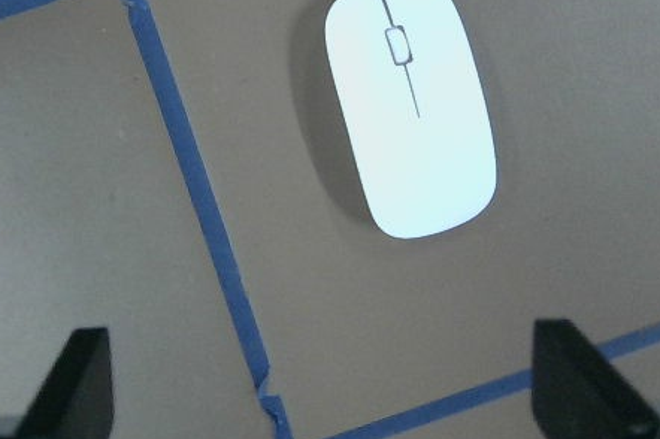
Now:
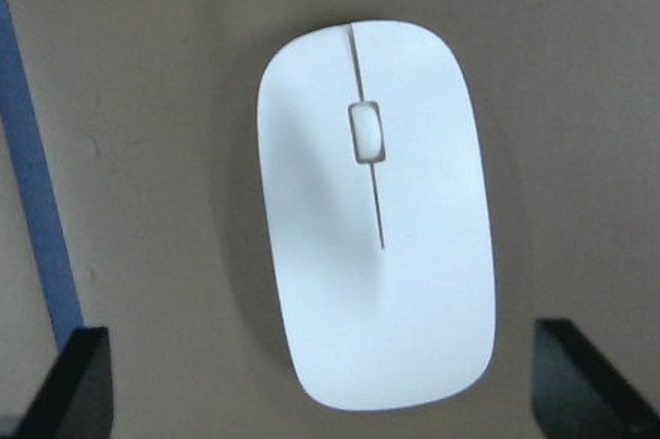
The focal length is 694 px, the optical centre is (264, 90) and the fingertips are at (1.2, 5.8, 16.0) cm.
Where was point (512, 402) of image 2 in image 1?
[513, 217]
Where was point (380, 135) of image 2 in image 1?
[407, 45]
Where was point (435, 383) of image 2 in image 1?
[464, 207]
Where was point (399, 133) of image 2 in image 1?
[419, 42]
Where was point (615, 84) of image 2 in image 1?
out of view
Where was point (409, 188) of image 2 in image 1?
[430, 75]
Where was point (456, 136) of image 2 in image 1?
[454, 40]
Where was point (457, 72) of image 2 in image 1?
out of view
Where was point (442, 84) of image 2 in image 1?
[441, 7]
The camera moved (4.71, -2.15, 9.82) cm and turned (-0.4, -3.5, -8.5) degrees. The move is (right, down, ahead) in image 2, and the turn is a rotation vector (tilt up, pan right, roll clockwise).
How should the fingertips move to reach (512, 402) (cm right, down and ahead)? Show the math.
Same point in image 1: (513, 217)
Lens distortion: small
Corrected for the turn = (513, 217) rotated by (0.4, 3.5, 8.5) degrees = (540, 254)
Shift in y = 254 − 402 = -148 px
Pixels from centre = 254 − 90 = 164 px
Depth = (focal length × move down − pixels from centre × move ahead) / shift = (694 × (-2.15) − 164 × 9.82) / (-148) = (-1492.1 − 1610.48) / (-148) = -3102.58 / (-148) = 21.0 cm
Right of the camera = (x − centre x) × depth / focal length = (512 − 264) × 21.0 / 694 = 7.5 cm
Down from the camera = (y − centre y) × depth / focal length = (402 − 90) × 21.0 / 694 = 9.4 cm
From the fingertips = (right, down, depth) − fingertips = (7.5, 9.4, 21.0) − (1.2, 5.8, 16.0) = (6.3, 3.6, 5.0) cm
Between the fingers? no
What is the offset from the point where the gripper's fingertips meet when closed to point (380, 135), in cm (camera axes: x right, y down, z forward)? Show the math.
Same point in image 1: (407, 45)
Lens distortion: small
Corrected for the turn = (407, 45) rotated by (0.4, 3.5, 8.5) degrees = (457, 65)
Shift in x = 457 − 380 = 77 px
Pixels from centre = 457 − 264 = 193 px
Depth = (focal length × move right − pixels from centre × move ahead) / shift = (694 × 4.71 − 193 × 9.82) / 77 = (3268.74 − 1895.26) / 77 = 1373.48 / 77 = 17.8 cm
Right of the camera = (x − centre x) × depth / focal length = (380 − 264) × 17.8 / 694 = 3.0 cm
Down from the camera = (y − centre y) × depth / focal length = (135 − 90) × 17.8 / 694 = 1.2 cm
From the fingertips = (right, down, depth) − fingertips = (3.0, 1.2, 17.8) − (1.2, 5.8, 16.0) = (1.8, -4.6, 1.8) cm
Between the fingers? no
